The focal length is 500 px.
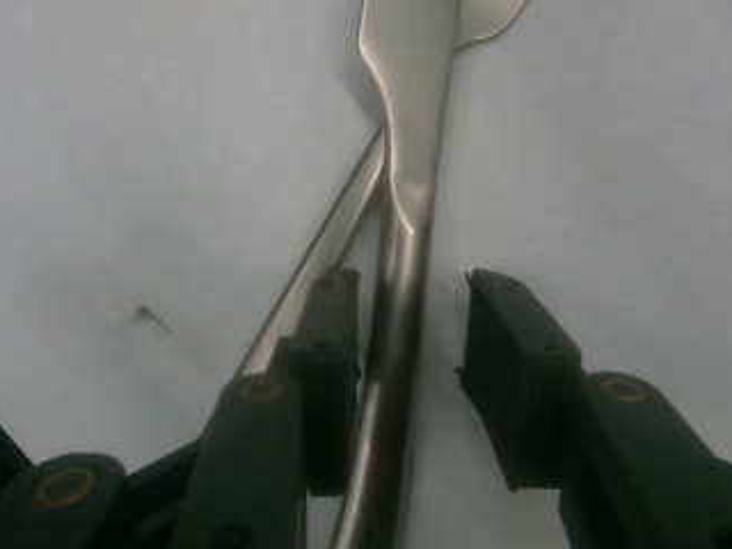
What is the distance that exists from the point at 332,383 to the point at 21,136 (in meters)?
0.102

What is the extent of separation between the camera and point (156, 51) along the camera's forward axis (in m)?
0.115

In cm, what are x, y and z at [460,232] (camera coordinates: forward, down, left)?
(11.4, -1.0, -2.2)

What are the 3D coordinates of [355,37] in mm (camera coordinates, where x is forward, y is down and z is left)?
(113, -54, 2)

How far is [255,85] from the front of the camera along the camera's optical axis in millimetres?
115

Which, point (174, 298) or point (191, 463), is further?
point (174, 298)

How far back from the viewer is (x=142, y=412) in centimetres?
11.8

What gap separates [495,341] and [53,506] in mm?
62

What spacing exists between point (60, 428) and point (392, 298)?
86 mm

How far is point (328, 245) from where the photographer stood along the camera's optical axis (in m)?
0.114

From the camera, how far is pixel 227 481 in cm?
5.2

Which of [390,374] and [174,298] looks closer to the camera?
[390,374]

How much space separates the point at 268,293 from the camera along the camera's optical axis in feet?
0.381

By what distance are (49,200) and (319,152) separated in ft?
0.213

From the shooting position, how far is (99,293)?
0.118m

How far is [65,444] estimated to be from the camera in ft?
0.392

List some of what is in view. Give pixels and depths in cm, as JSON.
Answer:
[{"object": "fork", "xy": [406, 229], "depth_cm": 11.0}]
